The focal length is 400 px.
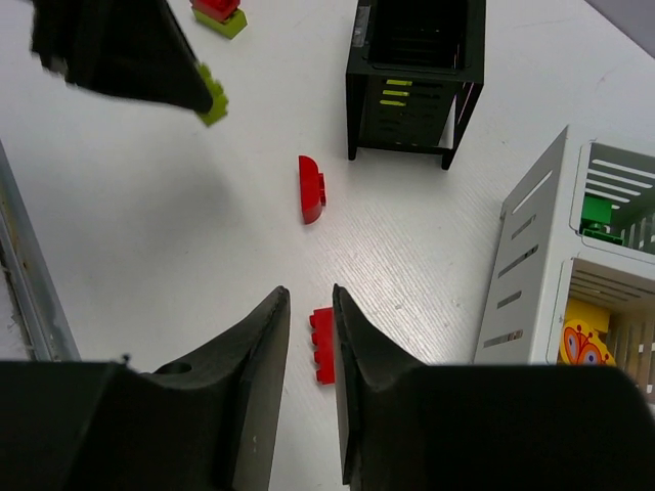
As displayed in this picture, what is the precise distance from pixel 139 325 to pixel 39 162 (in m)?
0.244

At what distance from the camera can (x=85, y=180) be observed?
45.0 cm

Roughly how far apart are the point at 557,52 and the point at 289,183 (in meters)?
0.354

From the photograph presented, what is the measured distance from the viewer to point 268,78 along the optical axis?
0.481m

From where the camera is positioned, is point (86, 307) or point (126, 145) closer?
point (86, 307)

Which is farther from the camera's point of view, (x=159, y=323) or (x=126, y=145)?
(x=126, y=145)

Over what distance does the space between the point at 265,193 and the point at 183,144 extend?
0.390 feet

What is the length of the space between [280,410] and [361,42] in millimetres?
321

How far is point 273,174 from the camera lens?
437 millimetres

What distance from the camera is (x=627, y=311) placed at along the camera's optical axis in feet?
0.980

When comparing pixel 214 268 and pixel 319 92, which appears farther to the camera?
pixel 319 92

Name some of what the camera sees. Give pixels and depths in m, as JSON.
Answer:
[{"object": "green brick", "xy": [599, 214], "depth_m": 0.316}]

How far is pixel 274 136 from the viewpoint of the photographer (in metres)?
0.453

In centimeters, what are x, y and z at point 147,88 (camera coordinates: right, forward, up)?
(-10.8, 23.8, 9.8)

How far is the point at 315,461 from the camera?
0.342 metres

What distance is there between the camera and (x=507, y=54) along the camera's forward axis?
47.2 cm

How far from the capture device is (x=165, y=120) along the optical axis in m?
0.470

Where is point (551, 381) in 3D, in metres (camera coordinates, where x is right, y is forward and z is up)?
(0.019, 0.033, -0.011)
